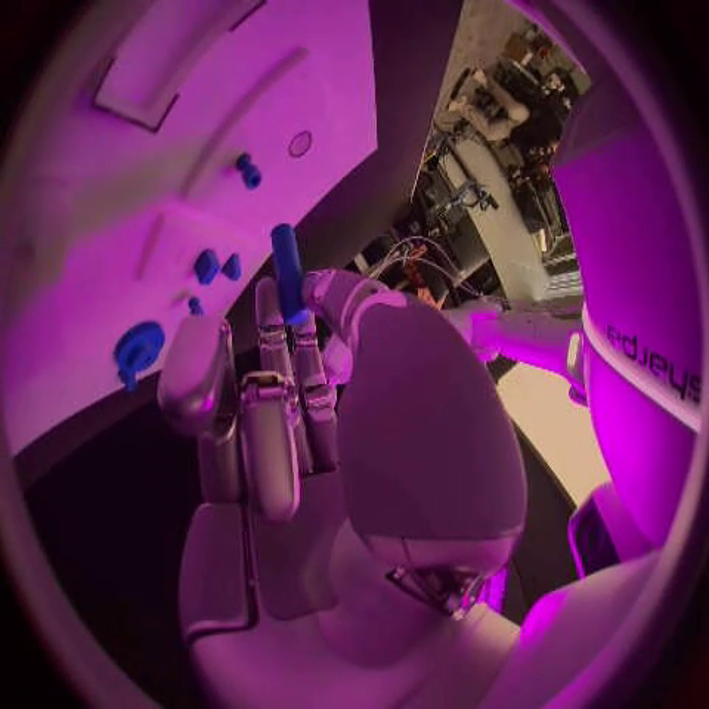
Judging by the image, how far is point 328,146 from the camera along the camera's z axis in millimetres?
155

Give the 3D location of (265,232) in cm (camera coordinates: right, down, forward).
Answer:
(-10.1, -11.4, 20.6)

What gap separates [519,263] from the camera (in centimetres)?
211.6

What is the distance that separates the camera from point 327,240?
36.8cm

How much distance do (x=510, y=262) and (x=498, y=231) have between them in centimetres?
39.1

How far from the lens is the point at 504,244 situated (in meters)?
2.120

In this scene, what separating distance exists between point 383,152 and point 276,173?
174mm

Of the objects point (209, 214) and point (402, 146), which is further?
point (402, 146)

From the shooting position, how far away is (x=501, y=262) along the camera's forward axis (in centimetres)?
221.8

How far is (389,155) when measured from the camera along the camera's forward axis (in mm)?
243

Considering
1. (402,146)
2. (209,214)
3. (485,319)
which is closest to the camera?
(209,214)

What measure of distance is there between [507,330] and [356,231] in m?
0.392

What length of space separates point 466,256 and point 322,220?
54.36 inches

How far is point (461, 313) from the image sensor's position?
43.0 cm

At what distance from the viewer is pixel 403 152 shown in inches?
10.11

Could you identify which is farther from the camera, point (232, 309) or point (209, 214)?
point (232, 309)

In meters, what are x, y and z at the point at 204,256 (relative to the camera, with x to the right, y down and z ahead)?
(-0.132, -0.070, 0.144)

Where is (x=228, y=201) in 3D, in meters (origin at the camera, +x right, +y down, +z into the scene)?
(-0.100, -0.099, 0.127)

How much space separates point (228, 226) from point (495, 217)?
315.2 centimetres

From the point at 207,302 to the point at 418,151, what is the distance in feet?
1.310

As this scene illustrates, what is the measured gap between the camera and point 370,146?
7.81 inches

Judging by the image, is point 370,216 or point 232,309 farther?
point 370,216

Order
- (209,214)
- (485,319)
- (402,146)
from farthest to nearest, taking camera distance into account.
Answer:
(485,319) → (402,146) → (209,214)
